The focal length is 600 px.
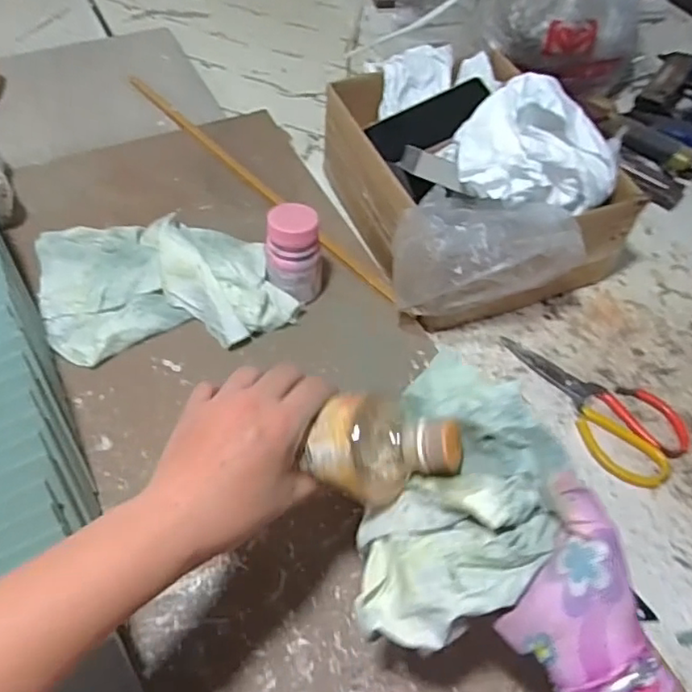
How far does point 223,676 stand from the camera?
1.441 feet

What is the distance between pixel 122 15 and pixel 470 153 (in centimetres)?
77.2

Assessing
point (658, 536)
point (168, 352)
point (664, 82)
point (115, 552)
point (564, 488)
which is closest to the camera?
point (115, 552)

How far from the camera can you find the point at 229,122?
2.821ft

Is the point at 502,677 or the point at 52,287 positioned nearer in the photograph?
the point at 502,677

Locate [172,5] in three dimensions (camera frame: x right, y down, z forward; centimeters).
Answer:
(-31.3, -61.3, 107.4)

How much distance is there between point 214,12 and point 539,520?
3.411 feet

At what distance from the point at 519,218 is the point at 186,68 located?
643 millimetres

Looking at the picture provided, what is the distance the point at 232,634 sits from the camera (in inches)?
17.93

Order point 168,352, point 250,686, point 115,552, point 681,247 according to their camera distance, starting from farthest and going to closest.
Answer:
point 681,247 > point 168,352 > point 250,686 > point 115,552

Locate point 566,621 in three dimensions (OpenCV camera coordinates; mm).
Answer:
(121, 151, 327)

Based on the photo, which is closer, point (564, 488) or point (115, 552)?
point (115, 552)

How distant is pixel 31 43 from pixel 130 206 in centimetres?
43.9

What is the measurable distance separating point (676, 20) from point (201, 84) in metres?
0.90

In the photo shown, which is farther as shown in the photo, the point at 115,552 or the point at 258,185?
the point at 258,185

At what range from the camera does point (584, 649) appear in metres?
0.32

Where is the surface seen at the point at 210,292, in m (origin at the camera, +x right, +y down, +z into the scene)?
(-0.138, -0.054, 0.607)

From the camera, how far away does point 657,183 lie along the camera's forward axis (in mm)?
806

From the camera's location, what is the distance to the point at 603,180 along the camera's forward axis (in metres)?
0.63

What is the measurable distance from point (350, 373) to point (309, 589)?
0.671 ft

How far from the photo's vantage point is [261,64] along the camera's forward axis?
0.97m

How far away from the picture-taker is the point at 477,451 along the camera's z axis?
0.37 metres

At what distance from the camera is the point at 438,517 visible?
358mm
